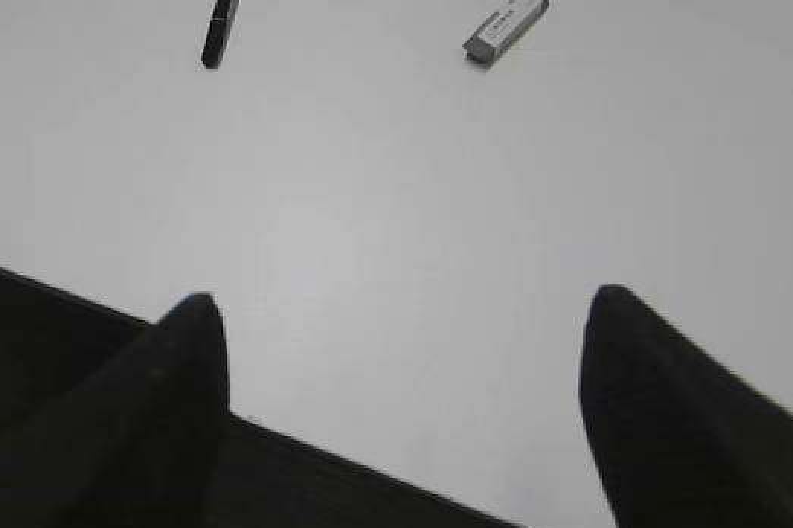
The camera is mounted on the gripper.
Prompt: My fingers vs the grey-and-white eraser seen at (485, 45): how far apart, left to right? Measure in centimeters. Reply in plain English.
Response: It comes to 4.7 centimetres right.

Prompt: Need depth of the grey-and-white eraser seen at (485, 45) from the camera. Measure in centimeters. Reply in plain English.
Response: It's 40.2 centimetres away.

